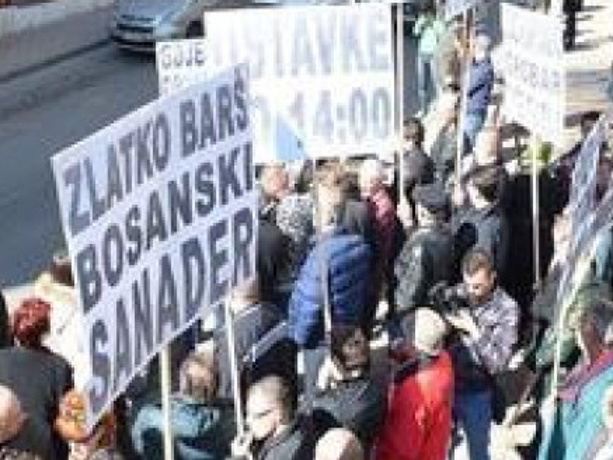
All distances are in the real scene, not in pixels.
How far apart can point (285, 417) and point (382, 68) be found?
2876 millimetres

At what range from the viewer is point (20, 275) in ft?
36.3

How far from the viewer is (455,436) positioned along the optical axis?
7.61 metres

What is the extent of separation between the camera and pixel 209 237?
5.19 m

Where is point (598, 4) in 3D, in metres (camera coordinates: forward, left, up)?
(27.68, -6.47, 5.00)

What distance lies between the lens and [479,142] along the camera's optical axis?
8718mm

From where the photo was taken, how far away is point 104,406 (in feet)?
14.4

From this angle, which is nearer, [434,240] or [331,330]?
[331,330]

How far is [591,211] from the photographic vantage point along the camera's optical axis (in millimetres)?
6697

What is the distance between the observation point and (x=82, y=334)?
432cm

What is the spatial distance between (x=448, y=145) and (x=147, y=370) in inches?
162

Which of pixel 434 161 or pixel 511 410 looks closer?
pixel 511 410

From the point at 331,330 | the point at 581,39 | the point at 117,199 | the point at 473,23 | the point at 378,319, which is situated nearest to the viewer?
the point at 117,199

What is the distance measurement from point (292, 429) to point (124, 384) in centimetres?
102

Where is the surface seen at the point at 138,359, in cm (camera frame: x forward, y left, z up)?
(464, 65, -50)

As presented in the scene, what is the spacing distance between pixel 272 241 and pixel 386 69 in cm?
133

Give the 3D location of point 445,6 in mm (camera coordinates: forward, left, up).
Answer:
(12048, -1349, 2180)

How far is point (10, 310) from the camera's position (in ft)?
32.5

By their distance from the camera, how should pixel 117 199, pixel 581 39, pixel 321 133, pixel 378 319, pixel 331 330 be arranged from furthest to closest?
pixel 581 39, pixel 378 319, pixel 321 133, pixel 331 330, pixel 117 199

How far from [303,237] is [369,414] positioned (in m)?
2.57

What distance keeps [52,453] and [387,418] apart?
1.68 meters

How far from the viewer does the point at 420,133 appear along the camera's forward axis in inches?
404
